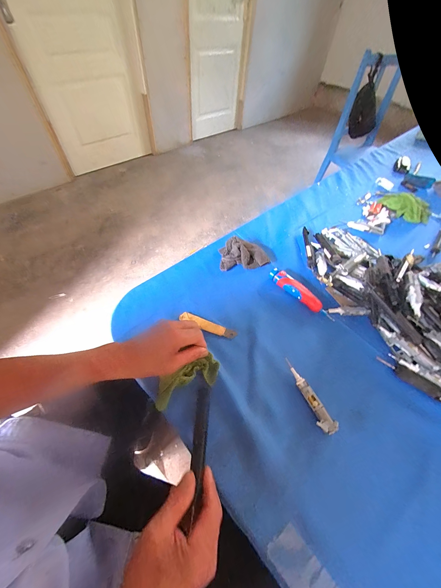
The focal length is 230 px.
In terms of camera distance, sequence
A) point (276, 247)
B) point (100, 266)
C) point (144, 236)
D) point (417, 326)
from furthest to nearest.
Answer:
point (144, 236)
point (100, 266)
point (276, 247)
point (417, 326)

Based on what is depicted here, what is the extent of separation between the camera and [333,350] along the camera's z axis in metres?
0.436

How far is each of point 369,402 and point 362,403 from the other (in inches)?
0.49

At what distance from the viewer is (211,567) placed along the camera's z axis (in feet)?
0.793

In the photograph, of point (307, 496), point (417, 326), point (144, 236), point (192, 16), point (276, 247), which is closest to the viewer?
point (307, 496)

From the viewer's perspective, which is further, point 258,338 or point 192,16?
point 192,16

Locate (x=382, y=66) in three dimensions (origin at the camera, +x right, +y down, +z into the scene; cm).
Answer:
(84.6, -119.0, 121.2)

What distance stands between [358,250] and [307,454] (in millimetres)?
477

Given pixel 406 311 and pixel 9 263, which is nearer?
pixel 406 311

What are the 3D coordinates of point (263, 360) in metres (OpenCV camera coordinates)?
(0.079, 0.121, 0.422)

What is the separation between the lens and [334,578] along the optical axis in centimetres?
26.5

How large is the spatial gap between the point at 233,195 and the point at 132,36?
1.233 m

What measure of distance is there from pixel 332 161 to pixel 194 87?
1506mm

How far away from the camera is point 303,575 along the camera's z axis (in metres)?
0.265

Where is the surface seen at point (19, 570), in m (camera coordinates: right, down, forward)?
(-0.200, 0.276, 0.231)

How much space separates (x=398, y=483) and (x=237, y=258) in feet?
1.513

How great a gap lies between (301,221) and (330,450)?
0.555 meters

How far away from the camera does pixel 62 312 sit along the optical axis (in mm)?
1154

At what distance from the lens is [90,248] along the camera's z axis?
4.843ft

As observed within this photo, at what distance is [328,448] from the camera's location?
340mm

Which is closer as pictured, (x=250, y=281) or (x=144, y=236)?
(x=250, y=281)

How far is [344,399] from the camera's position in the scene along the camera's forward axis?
38.5 centimetres

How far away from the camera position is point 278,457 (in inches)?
13.04
